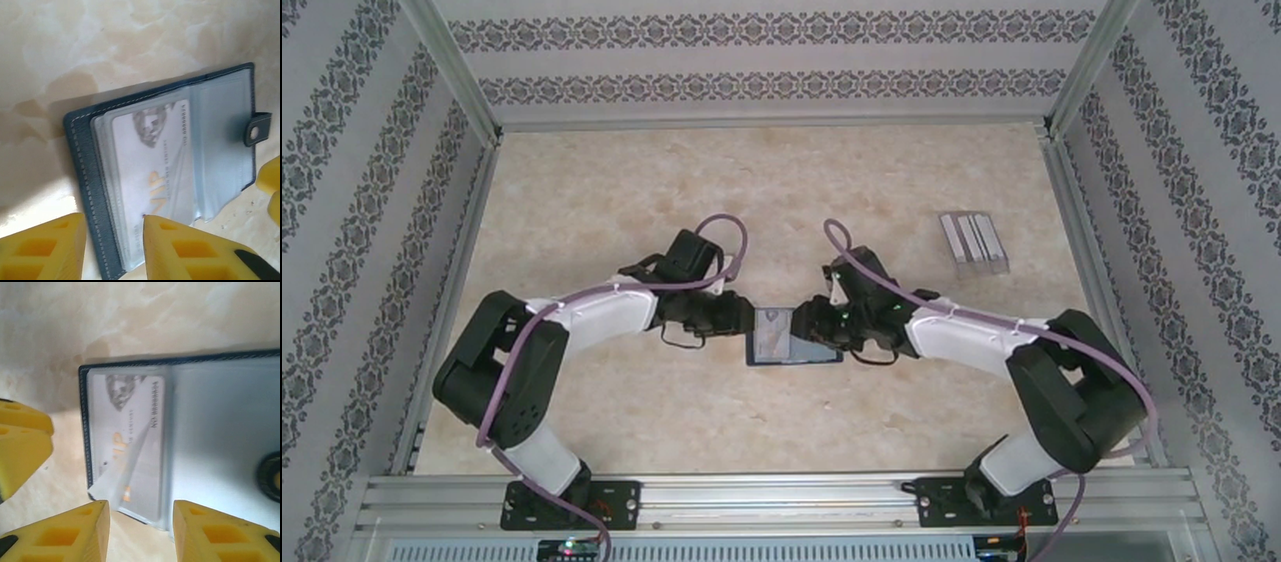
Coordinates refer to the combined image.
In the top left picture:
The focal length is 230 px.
> To aim at the pale credit card @ (148, 168), where should the TCP go, across and up or down, in cm?
About 1.9 cm right and 0.2 cm up.
> tcp to the pale credit card @ (148, 168) along the approach axis, how far
Measure in cm.
Approximately 3.9 cm.
